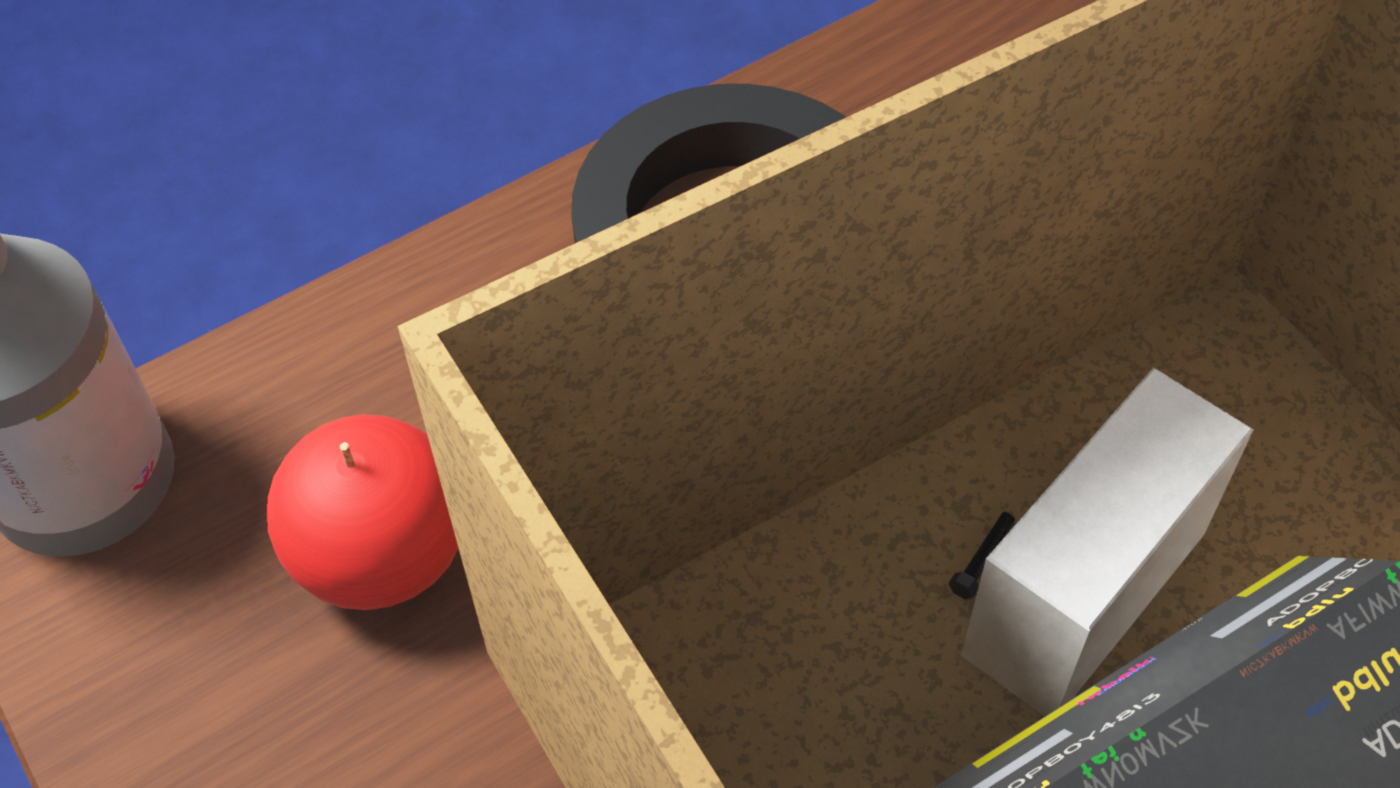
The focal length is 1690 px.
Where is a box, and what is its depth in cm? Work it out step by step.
Position in the image: (1102, 542)
Opposite edges: (990, 676), (1210, 403)
Apparent size = √((1210 − 990)² + (676 − 403)²) = 351 px
Real size ≈ 10.3 cm
Depth = focal length × real size ÷ apparent size = 1690 × 10.3 ÷ 351 = 49.6 cm
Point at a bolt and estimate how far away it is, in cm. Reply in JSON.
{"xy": [973, 570], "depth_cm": 52.6}
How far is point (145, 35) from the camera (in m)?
1.96
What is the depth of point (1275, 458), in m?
0.55
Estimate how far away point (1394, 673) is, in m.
0.38
